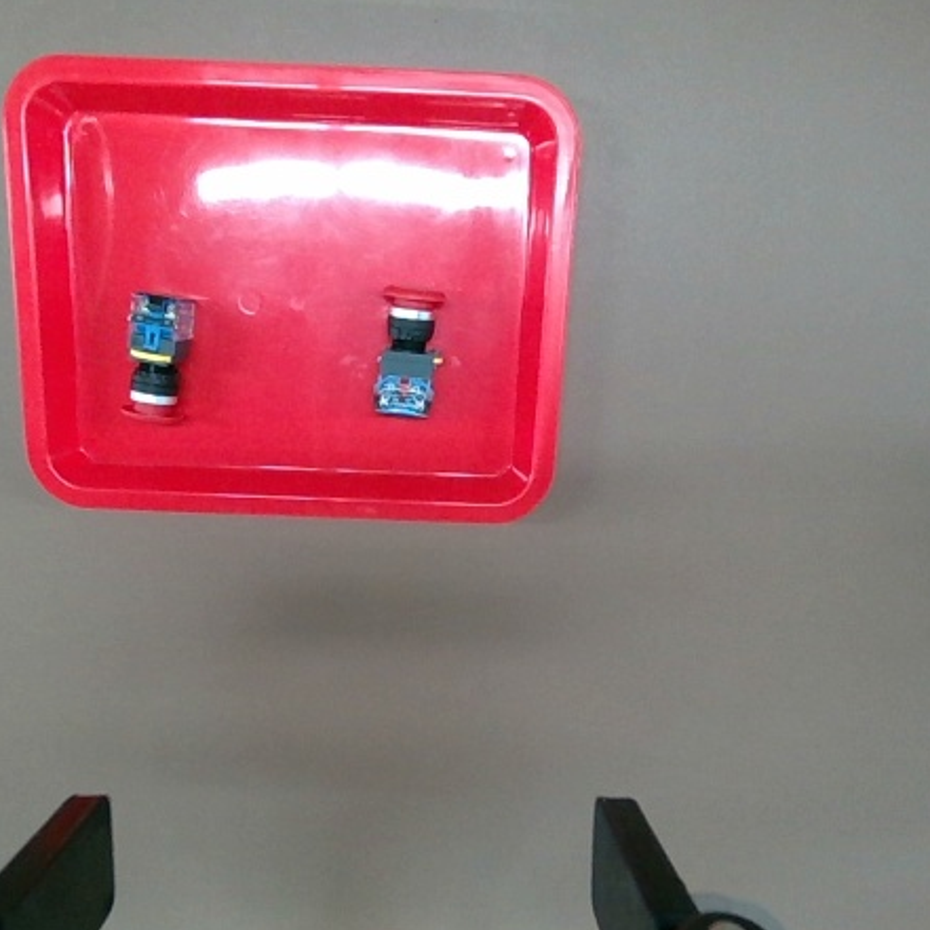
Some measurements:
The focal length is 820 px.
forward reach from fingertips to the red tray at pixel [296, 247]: 36.3 cm
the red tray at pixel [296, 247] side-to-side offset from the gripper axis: Left by 5.9 cm
